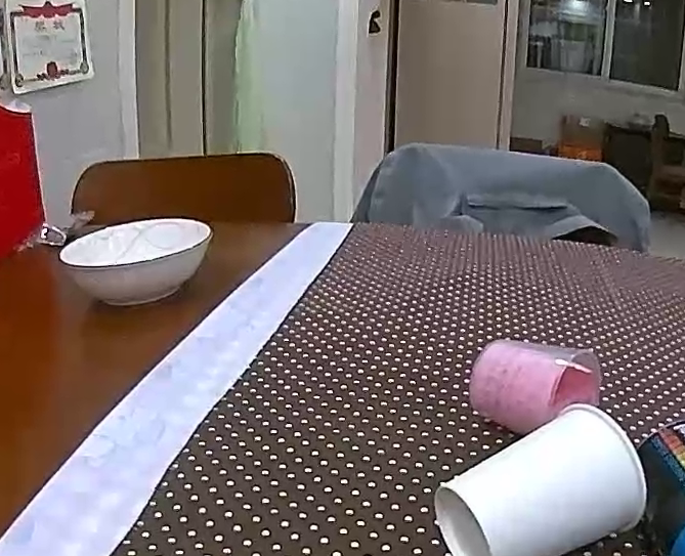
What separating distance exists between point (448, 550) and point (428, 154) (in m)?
0.88

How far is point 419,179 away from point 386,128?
115.92 inches

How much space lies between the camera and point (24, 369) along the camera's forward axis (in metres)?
0.50

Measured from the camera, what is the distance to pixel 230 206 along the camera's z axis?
1.06 meters

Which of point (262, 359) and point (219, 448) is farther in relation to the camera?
point (262, 359)

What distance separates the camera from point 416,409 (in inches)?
16.58

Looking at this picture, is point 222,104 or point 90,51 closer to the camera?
point 90,51

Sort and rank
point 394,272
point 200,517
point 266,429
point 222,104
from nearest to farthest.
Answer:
point 200,517 < point 266,429 < point 394,272 < point 222,104

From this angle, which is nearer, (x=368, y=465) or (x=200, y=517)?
(x=200, y=517)

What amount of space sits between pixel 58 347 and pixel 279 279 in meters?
0.24

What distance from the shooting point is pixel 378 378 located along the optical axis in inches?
18.35

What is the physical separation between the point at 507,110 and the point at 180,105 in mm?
2260

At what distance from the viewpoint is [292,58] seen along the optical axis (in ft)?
7.78

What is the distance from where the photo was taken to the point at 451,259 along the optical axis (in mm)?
740

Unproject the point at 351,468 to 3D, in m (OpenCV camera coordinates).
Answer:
(0.005, 0.112, 0.360)

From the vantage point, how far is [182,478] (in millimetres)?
352

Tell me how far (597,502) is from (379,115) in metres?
3.34

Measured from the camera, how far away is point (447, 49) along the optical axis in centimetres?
374.1

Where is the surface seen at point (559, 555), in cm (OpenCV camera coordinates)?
(10.4, 13.1, 26.7)

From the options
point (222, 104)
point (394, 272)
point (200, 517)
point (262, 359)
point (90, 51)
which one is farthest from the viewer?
point (222, 104)

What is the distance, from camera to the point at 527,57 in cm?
479.9

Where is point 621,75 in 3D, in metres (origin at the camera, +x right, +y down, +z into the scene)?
(2.181, -1.769, 4.643)

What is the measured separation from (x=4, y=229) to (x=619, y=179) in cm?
99.9
